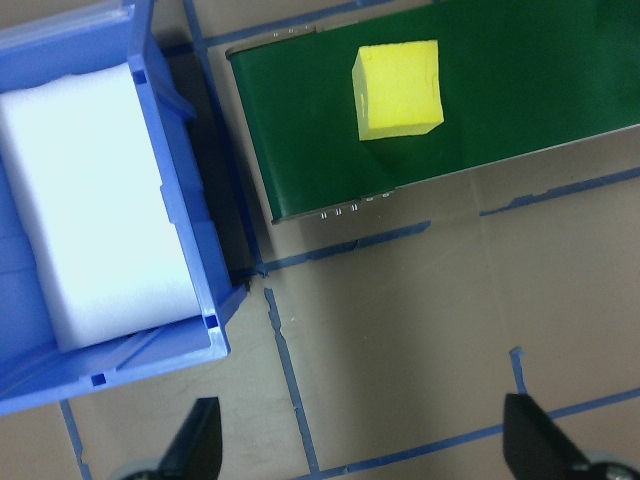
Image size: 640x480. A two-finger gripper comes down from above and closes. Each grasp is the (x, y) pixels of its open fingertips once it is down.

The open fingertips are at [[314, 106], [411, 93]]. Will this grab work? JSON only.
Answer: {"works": false, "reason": "finger_hits_object"}

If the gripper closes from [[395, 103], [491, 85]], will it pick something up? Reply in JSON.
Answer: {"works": false, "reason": "finger_hits_object"}

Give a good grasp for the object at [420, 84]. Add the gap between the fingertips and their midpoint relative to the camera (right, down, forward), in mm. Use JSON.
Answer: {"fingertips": [[346, 102], [443, 91]], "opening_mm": 79, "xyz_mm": [58, -118, 378]}

